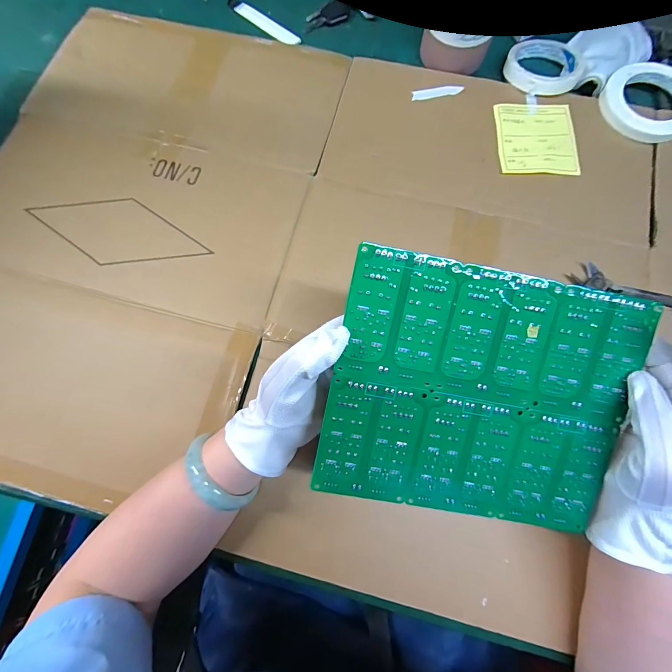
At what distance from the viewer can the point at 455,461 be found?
0.234 metres

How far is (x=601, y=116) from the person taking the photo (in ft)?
1.344

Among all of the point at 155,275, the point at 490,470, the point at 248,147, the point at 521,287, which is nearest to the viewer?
the point at 521,287

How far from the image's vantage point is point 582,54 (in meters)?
0.422

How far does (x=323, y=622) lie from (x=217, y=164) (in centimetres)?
56.0

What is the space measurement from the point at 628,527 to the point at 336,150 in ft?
1.485

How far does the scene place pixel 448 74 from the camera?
1.401ft

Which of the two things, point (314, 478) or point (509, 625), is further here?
point (509, 625)

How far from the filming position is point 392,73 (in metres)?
0.431

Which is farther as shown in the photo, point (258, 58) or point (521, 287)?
point (258, 58)

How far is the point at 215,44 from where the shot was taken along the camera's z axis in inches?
17.79

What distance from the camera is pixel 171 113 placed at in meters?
0.418

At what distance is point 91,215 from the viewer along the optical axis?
0.381 meters

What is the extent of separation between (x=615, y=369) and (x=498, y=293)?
0.101 metres

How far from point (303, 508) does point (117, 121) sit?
1.660ft

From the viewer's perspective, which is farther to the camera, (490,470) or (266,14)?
(266,14)

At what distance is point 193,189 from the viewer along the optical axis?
391mm

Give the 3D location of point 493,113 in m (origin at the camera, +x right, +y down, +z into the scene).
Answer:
(0.198, -0.281, 0.411)

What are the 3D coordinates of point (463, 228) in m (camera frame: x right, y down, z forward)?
(0.148, -0.125, 0.377)

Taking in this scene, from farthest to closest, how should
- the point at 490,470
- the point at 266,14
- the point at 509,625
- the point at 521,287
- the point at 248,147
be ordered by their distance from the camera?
the point at 266,14, the point at 248,147, the point at 509,625, the point at 490,470, the point at 521,287

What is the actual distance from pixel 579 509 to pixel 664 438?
0.271 feet

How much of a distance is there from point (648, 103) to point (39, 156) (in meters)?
0.778

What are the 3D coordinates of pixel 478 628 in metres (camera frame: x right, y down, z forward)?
(0.123, 0.254, 0.283)
